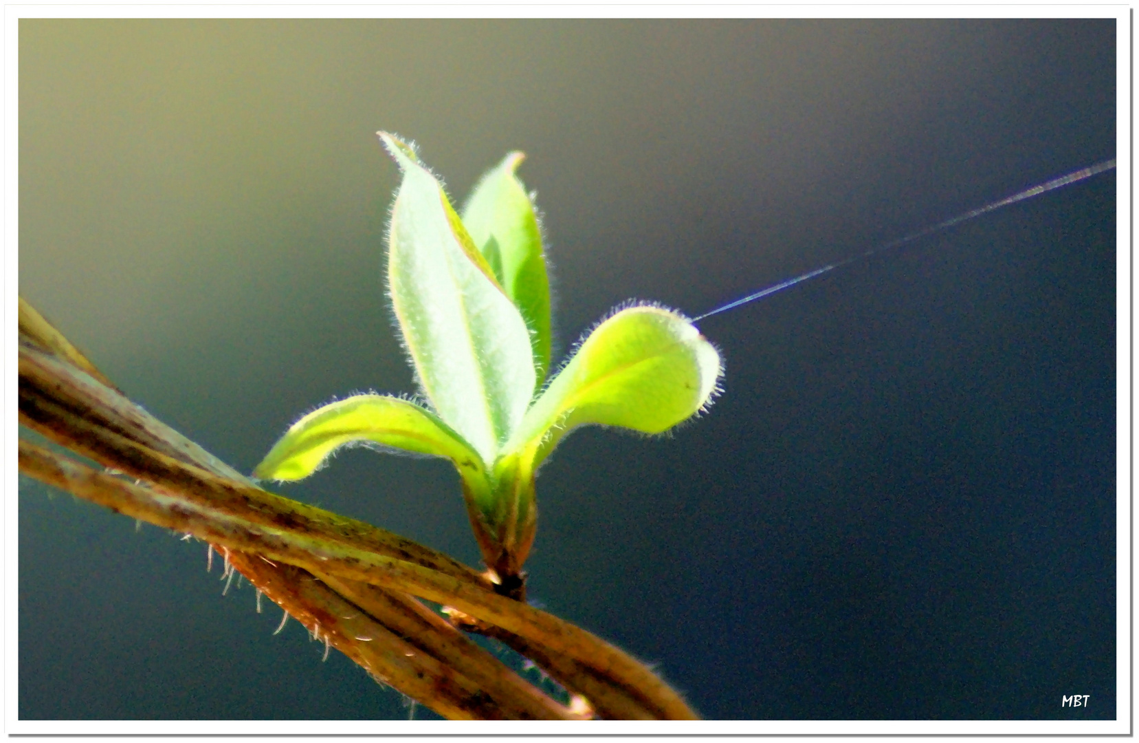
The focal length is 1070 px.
camera range to the curled leaf seen at 365,428: 3 inches.
distance from camera to the green leaf seen at 454,315: 3 inches.
real distance the spot at pixel 412,259 to the spot at pixel 236,506: 1 inch.
camera-to-spot at pixel 412,259 distance: 3 inches.
depth to the spot at pixel 504,463: 3 inches.
the spot at pixel 236,506 distance to camera: 2 inches.
estimated depth of the spot at pixel 326,539: 2 inches.
